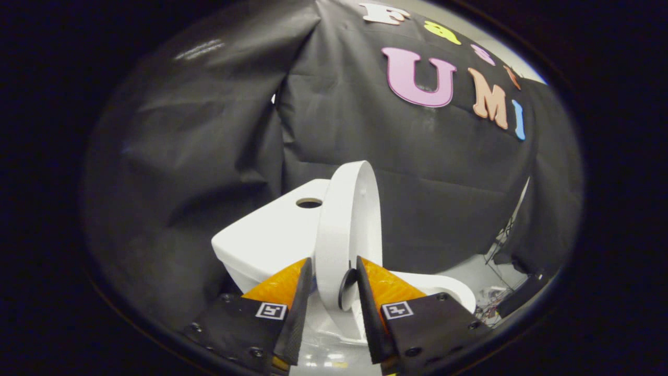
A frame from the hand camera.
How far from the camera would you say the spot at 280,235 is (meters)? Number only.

0.179

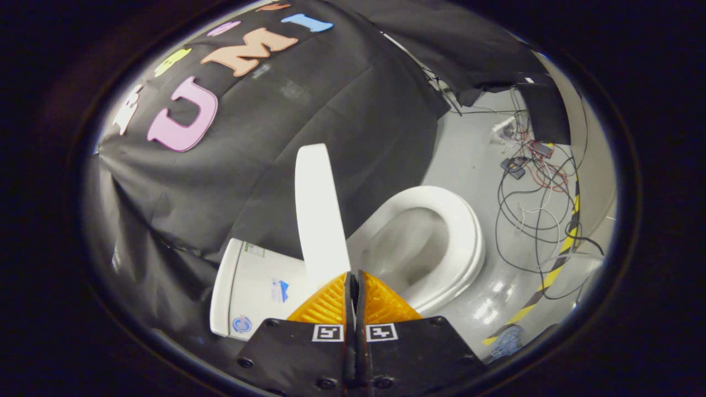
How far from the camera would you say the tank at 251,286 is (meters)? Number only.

0.320

